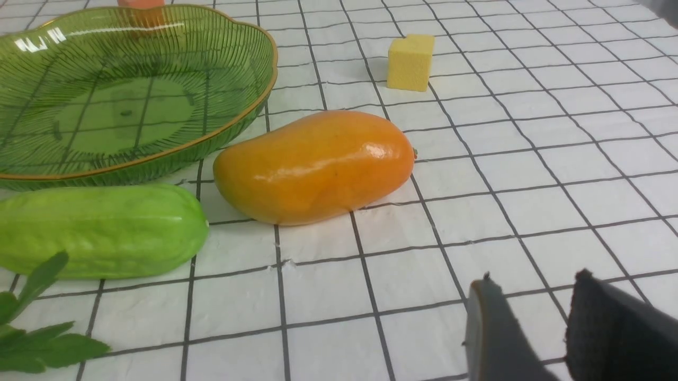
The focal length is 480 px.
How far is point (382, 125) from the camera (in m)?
0.293
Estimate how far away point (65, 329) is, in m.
0.240
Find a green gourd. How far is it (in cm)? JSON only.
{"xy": [130, 230], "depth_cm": 24.0}
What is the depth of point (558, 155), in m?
0.352
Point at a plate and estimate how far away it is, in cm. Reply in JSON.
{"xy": [137, 85], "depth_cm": 42.6}
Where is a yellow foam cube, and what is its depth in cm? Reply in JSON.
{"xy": [410, 51], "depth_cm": 40.0}
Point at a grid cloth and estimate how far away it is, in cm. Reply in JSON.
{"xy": [535, 200], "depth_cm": 31.5}
